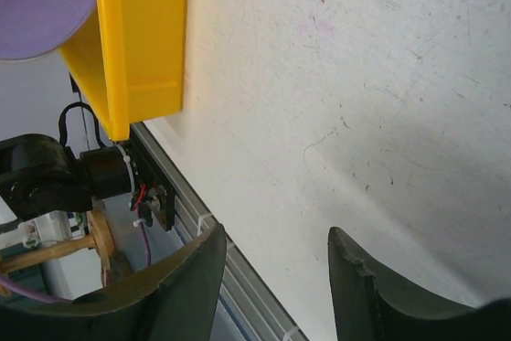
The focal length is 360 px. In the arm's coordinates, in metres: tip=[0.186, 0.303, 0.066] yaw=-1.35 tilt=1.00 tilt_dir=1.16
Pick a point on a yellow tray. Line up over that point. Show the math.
Yellow tray: at (124, 57)
Going straight down, the gripper lands at: (359, 205)
Error right in the image ≈ -0.171 m
Error up in the image ≈ 0.069 m
Image right, in the arm's axes = (cos(yaw), sin(yaw)) = (cos(-1.35), sin(-1.35)) = (0.219, -0.976)
Image up, in the arm's axes = (-sin(yaw), cos(yaw)) = (0.976, 0.219)
Move = error right · image right + error up · image up = -0.171 · (0.219, -0.976) + 0.069 · (0.976, 0.219) = (0.030, 0.182) m
Target = tip + move = (0.186, 0.303) + (0.030, 0.182) = (0.216, 0.485) m
Length of the move = √(0.030² + 0.182²) = 0.184 m
Lined up before the move (within 0.02 m)? 0.184 ≥ 0.02, so no
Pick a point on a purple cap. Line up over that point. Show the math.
Purple cap: at (41, 15)
Going straight down, the gripper lands at: (359, 205)
Error right in the image ≈ -0.282 m
Error up in the image ≈ 0.101 m
Image right, in the arm's axes = (cos(yaw), sin(yaw)) = (cos(-1.35), sin(-1.35)) = (0.219, -0.976)
Image up, in the arm's axes = (-sin(yaw), cos(yaw)) = (0.976, 0.219)
Move = error right · image right + error up · image up = -0.282 · (0.219, -0.976) + 0.101 · (0.976, 0.219) = (0.037, 0.297) m
Target = tip + move = (0.186, 0.303) + (0.037, 0.297) = (0.223, 0.600) m
Length of the move = √(0.037² + 0.297²) = 0.299 m
Lined up before the move (within 0.02 m)? 0.299 ≥ 0.02, so no
